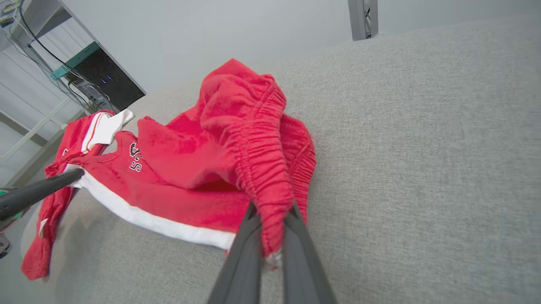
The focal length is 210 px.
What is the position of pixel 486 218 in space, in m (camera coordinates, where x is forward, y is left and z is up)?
(0.114, -0.125, -0.039)

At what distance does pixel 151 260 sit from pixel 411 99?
287 mm

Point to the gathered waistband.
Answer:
[262, 168]

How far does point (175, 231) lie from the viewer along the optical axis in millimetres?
157

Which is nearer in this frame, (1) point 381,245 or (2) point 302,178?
(1) point 381,245

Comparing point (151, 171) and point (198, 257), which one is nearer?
point (198, 257)

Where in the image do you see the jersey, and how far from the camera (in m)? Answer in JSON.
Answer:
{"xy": [42, 248], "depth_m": 0.287}

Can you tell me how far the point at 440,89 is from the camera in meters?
0.188

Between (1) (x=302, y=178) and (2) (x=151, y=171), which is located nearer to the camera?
(1) (x=302, y=178)

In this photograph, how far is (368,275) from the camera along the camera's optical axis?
12.1 centimetres

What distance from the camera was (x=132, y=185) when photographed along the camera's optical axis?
0.658ft

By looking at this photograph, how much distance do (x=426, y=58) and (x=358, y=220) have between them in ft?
0.685

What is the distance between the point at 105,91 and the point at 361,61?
1688mm

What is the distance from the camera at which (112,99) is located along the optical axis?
4.685 feet

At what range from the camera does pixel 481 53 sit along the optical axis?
203 millimetres

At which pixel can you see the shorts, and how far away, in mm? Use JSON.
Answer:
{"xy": [190, 156], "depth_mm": 195}

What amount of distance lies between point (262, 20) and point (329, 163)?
567 millimetres

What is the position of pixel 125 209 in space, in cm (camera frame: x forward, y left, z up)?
(18.4, 12.8, -5.2)

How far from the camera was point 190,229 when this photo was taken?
0.500 ft

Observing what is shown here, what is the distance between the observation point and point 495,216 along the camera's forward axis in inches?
4.42
